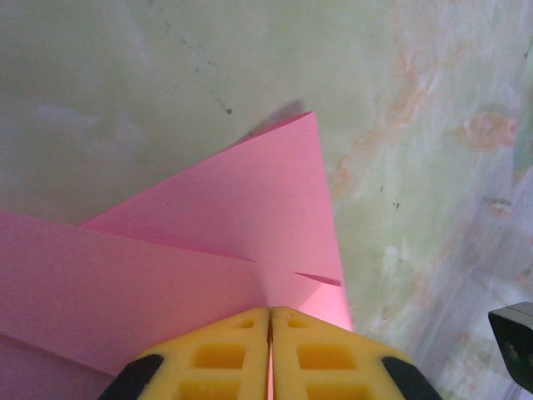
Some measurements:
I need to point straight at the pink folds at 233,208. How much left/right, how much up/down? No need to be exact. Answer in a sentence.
To center the pink folds at 233,208 on the tool axis, the gripper moves 1 cm left and 3 cm up.

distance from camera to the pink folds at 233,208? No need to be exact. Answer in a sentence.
The pink folds at 233,208 are at a depth of 8 cm.

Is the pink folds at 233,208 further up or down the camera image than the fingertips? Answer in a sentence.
The pink folds at 233,208 is further up in the camera image.

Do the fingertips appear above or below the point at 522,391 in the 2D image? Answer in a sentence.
The fingertips appear above the point at 522,391 in the 2D image.

